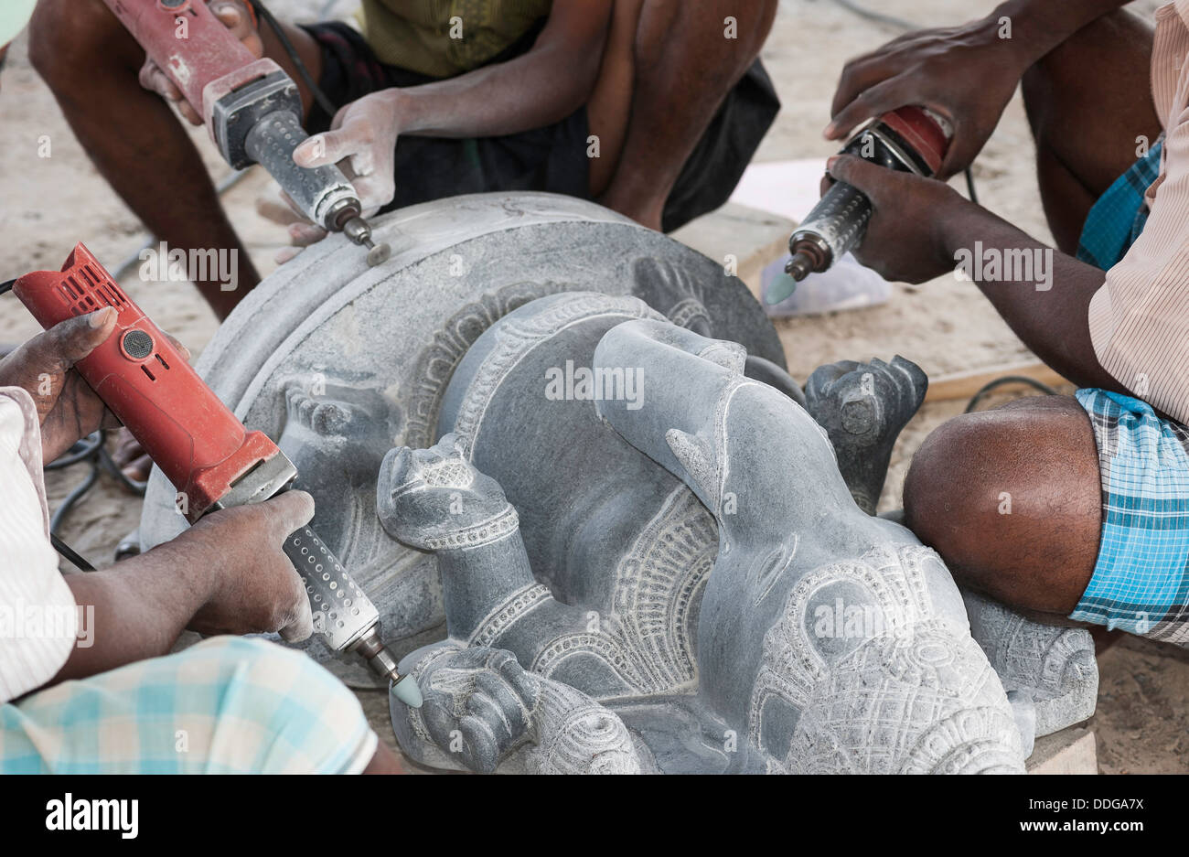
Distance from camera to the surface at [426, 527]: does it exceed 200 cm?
Nope.
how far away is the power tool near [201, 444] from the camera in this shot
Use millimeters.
About 1220 mm.
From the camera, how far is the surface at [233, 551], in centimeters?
About 115.5 cm.
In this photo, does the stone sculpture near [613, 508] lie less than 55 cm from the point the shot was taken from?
Nope.
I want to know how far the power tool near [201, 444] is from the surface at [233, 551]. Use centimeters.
About 10.3 cm.
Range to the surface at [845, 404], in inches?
About 52.6 in.
